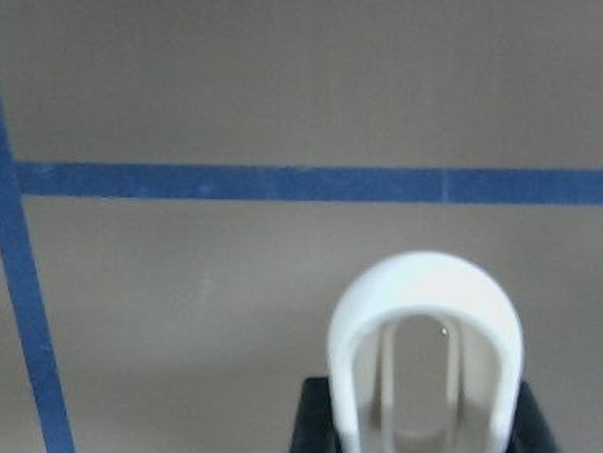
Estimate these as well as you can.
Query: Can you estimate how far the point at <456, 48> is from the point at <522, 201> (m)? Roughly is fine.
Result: Roughly 0.04 m
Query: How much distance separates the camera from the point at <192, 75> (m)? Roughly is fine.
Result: Roughly 0.20 m
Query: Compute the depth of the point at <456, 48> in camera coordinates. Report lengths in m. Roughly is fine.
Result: Roughly 0.19 m
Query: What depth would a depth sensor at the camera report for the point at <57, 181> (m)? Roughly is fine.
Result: Roughly 0.22 m
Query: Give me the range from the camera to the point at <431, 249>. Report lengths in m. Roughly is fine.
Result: Roughly 0.21 m
